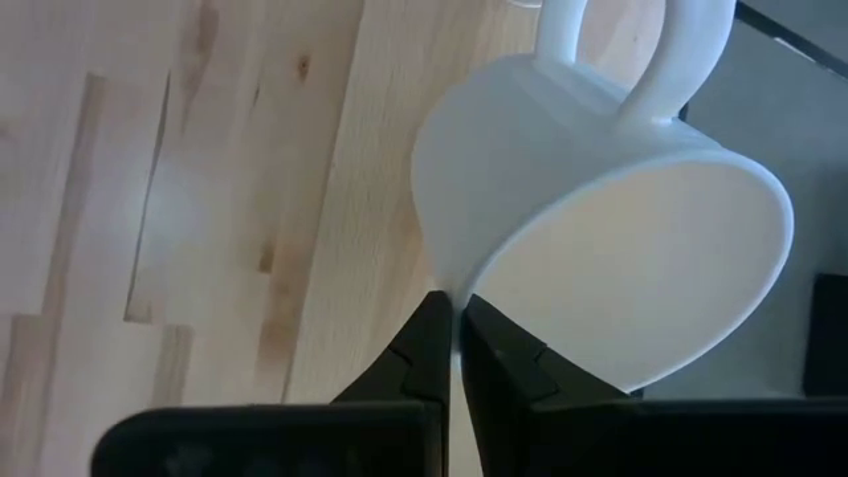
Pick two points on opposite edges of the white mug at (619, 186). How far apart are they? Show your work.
True size ≈ 7.8 cm
Opposite edges: (424, 241), (737, 154)
Apparent size = √((737 − 424)² + (241 − 154)²) = 325 px
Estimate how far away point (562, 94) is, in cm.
11.6
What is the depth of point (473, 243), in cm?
10.2
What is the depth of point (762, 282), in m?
0.11
